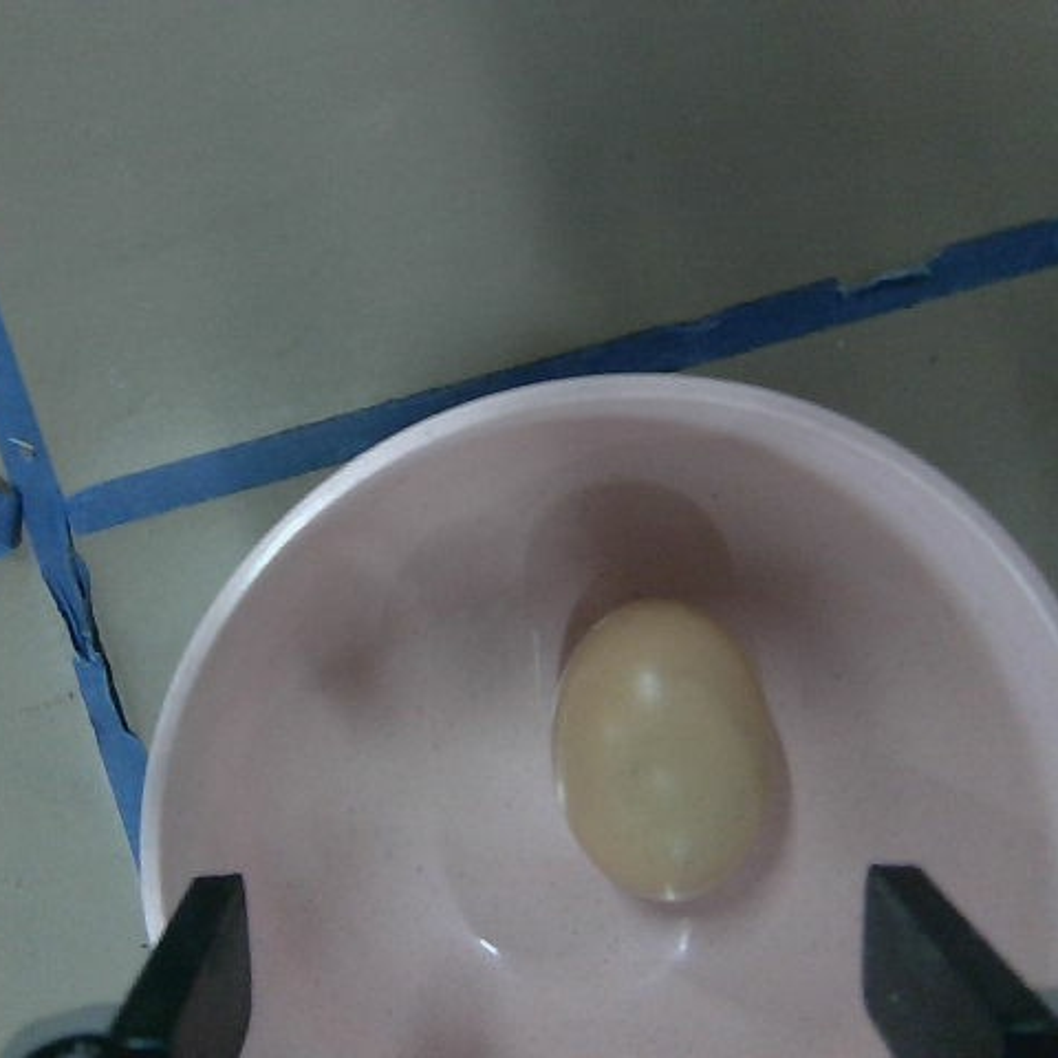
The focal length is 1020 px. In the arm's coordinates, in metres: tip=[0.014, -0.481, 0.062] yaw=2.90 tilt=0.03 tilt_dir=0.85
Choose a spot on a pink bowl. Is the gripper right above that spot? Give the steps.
Pink bowl: at (378, 726)
Spot straight below the gripper: (530, 770)
Offset right in the picture ≈ -0.031 m
Offset up in the picture ≈ 0.013 m
Picture right, in the arm's axes = (cos(yaw), sin(yaw)) = (cos(2.90), sin(2.90)) = (-0.971, 0.239)
Picture up, in the arm's axes = (-sin(yaw), cos(yaw)) = (-0.239, -0.971)
Move = offset right × picture right + offset up × picture up = -0.031 × (-0.971, 0.239) + 0.013 × (-0.239, -0.971) = (0.027, -0.020) m
New position = tip + move = (0.014, -0.481) + (0.027, -0.020) = (0.041, -0.501) m
Distance to move = √(0.027² + (-0.020)²) = 0.034 m
Lined up (within 0.02 m)? 0.034 ≥ 0.02, so no
